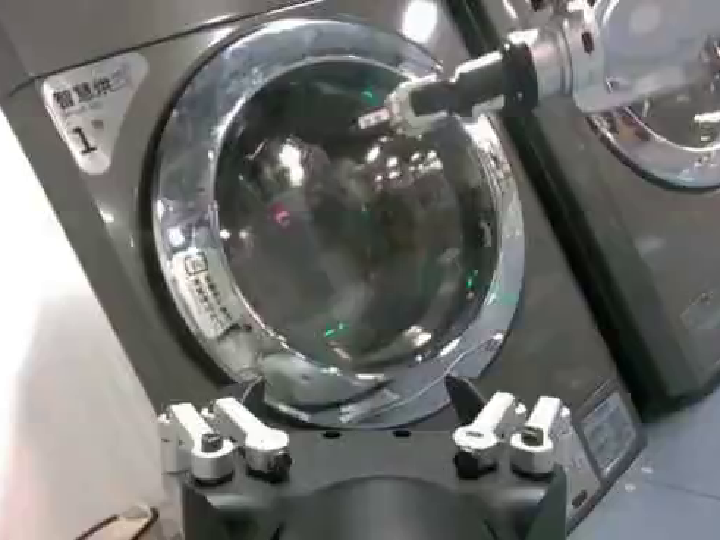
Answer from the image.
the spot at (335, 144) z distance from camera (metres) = 0.716
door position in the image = (338, 220)
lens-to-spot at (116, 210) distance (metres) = 0.556
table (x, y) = not found
